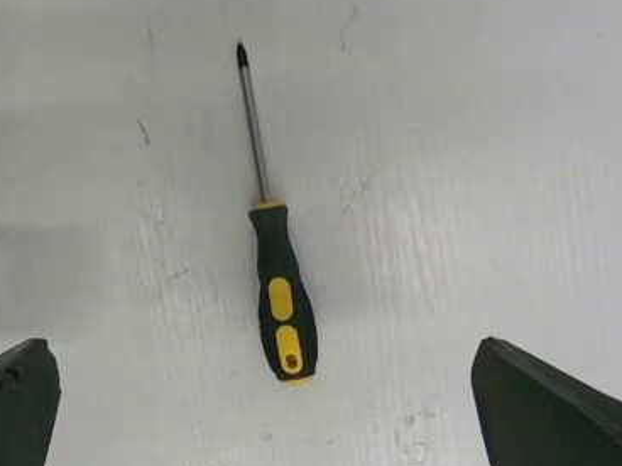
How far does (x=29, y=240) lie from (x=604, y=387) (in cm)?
28.6

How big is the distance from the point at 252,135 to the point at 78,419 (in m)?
0.163

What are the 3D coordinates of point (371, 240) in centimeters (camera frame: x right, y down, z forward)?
(2.8, 0.4, 34.7)

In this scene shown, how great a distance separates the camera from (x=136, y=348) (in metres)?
0.348

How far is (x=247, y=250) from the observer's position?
345 millimetres

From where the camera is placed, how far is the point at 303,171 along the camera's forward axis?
34.2 centimetres

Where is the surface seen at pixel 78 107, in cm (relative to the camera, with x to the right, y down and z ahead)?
(-10.8, -5.8, 33.5)

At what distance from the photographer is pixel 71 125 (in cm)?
33.6

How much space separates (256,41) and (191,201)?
0.079 m

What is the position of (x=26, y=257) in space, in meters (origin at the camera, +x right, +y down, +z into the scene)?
(-0.136, 0.012, 0.341)

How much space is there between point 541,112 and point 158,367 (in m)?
0.217

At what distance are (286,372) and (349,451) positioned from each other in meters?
0.062

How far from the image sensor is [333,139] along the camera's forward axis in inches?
13.45

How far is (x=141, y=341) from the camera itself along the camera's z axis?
348 mm

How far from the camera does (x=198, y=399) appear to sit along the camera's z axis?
0.352 metres

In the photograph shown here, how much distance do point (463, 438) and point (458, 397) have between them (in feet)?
0.069

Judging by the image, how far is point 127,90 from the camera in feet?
1.101

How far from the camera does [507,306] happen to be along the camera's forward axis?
353 millimetres
